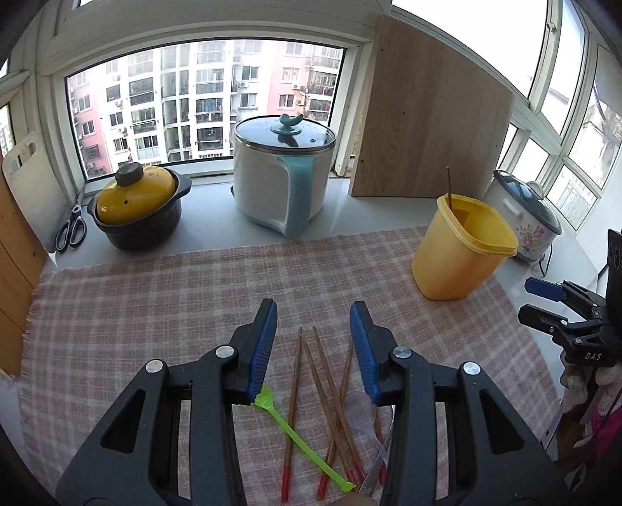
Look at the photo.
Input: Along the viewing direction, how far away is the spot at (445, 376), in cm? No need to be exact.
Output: 7 centimeters
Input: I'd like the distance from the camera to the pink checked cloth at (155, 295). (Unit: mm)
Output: 275 millimeters
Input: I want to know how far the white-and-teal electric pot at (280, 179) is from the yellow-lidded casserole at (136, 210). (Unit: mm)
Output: 216 millimeters
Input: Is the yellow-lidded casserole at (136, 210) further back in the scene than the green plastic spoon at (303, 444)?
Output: yes
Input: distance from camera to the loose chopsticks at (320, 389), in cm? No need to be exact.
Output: 24 centimeters
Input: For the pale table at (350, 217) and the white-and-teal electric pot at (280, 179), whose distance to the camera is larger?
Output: the pale table
